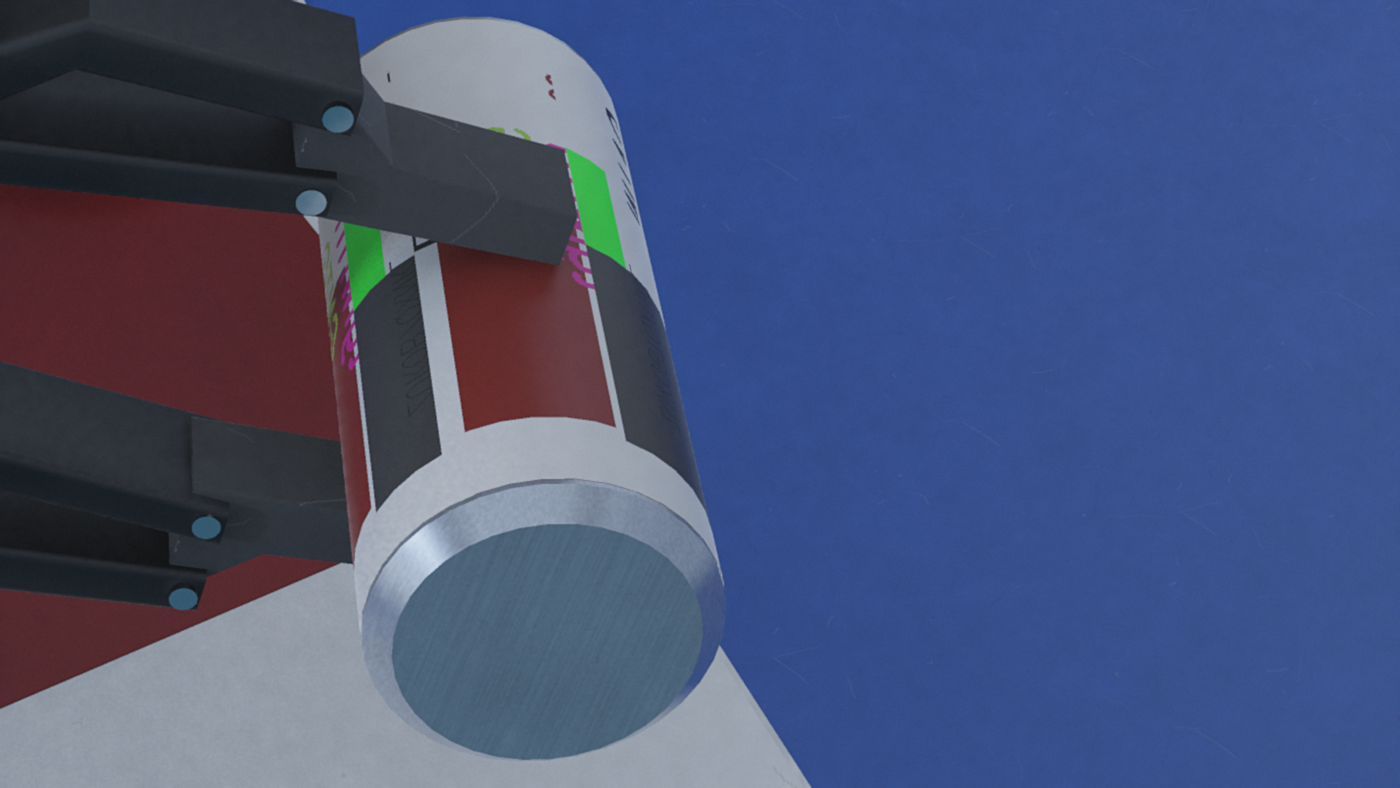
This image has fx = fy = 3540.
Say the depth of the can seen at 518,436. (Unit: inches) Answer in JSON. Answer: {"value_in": 19.8}
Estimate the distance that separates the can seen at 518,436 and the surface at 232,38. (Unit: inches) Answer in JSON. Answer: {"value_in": 2.8}
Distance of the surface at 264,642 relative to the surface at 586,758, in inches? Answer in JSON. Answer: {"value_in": 2.6}
